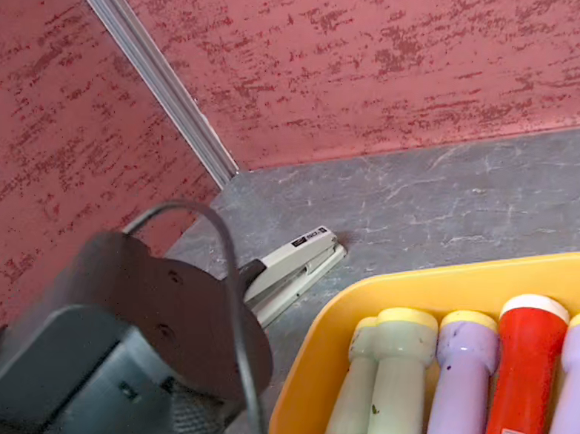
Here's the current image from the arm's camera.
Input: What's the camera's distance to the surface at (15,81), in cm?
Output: The surface at (15,81) sits about 78.2 centimeters away.
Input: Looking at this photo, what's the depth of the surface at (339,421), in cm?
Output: 34.2 centimeters.
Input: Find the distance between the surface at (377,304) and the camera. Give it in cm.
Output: The camera is 39.9 centimeters from the surface at (377,304).
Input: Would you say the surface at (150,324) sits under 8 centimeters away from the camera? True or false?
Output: False
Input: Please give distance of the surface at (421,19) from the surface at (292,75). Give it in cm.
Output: About 22.3 centimeters, straight-line.
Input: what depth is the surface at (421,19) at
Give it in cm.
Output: It's 57.7 centimeters away.
